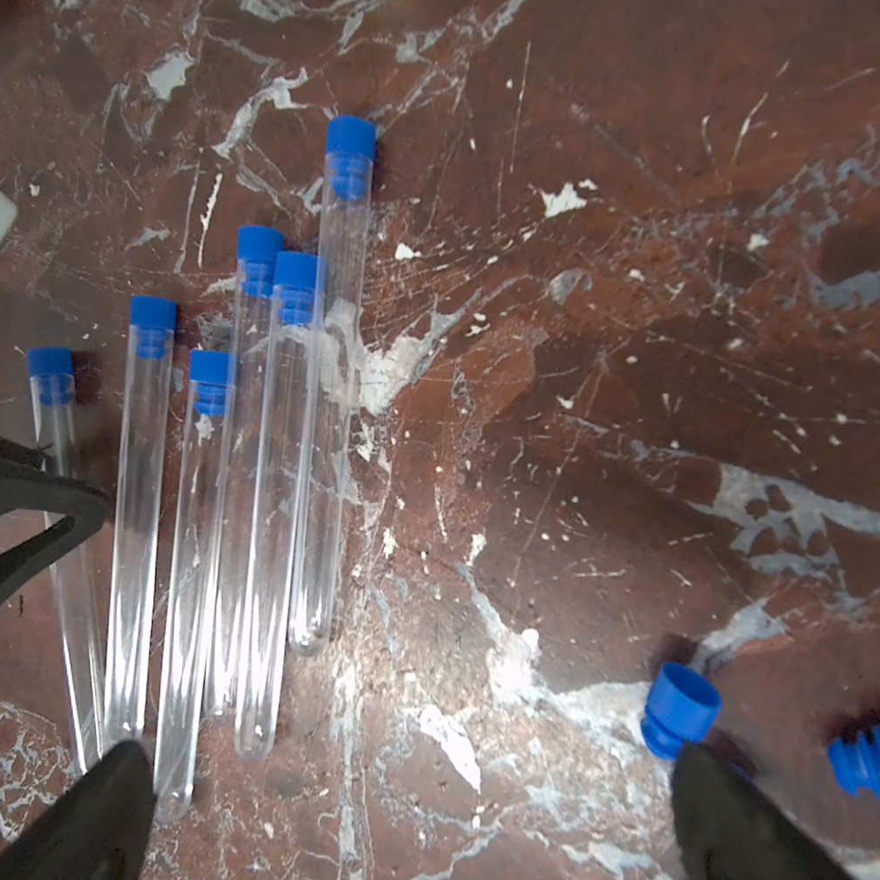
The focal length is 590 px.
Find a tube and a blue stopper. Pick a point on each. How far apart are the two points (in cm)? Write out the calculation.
Tube: pixel (212, 365), depth ~ 20.2 cm
Blue stopper: pixel (681, 709), depth ~ 14.9 cm
Gap across the image ~ 16.0 cm
Depth gap = 20.2 - 14.9 = 5.3 cm
Total distance = sqrt(gap across the image**2 + depth gap**2) = sqrt(16.0**2 + 5.3**2) = 16.9 cm
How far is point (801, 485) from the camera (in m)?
0.152
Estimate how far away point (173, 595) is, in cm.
22.2
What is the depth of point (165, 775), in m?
0.223
